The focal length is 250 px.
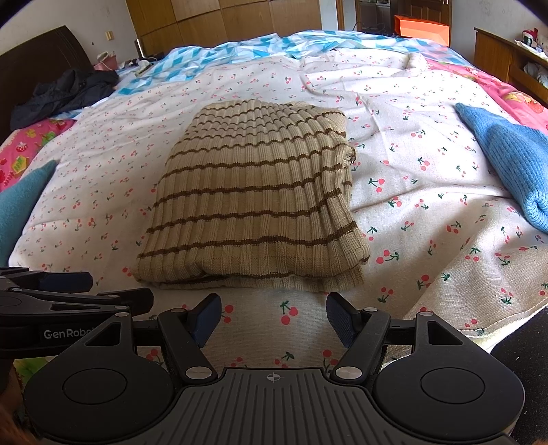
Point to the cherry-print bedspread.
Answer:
(411, 192)

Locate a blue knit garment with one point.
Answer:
(507, 161)

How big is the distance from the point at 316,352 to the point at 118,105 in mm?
801

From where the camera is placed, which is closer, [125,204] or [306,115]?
[306,115]

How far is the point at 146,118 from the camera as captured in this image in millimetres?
455

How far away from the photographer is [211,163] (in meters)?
0.220

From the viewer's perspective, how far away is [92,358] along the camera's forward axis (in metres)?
0.052

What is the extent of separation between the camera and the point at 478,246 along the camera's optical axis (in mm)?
136

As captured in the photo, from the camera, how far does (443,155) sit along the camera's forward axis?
231 millimetres

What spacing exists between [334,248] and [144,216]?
8.26 inches

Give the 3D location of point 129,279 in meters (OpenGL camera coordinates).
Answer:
(-0.136, -0.040, -0.210)

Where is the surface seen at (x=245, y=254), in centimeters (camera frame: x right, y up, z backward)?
(-2.0, -1.2, -17.3)

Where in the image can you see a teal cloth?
[17, 202]

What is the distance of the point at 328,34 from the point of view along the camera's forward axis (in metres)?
0.870

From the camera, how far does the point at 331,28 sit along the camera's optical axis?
192.7 centimetres

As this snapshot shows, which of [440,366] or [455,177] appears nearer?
[440,366]

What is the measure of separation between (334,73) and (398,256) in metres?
0.441

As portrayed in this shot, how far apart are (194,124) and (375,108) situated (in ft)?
0.808

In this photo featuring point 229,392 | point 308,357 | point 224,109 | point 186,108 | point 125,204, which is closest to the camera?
point 229,392

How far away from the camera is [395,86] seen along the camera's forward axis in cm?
36.2
